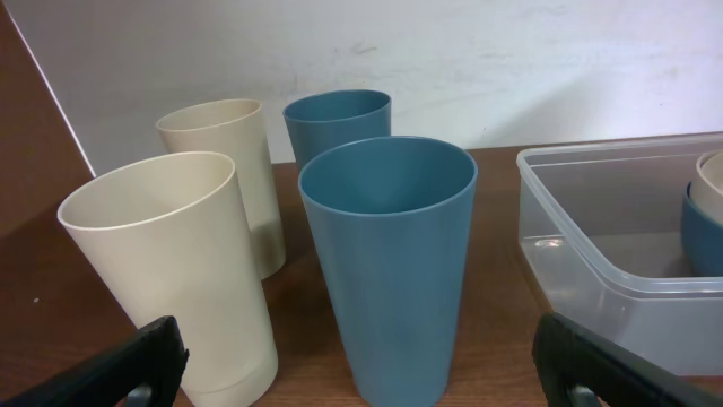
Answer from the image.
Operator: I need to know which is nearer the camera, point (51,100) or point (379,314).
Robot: Point (379,314)
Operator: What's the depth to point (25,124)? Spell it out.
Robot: Fifty-six centimetres
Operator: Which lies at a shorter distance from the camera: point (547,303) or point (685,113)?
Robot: Point (547,303)
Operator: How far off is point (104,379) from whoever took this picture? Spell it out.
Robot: Seven centimetres
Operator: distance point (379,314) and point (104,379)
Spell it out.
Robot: Fourteen centimetres
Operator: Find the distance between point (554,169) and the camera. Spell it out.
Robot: Thirty-four centimetres
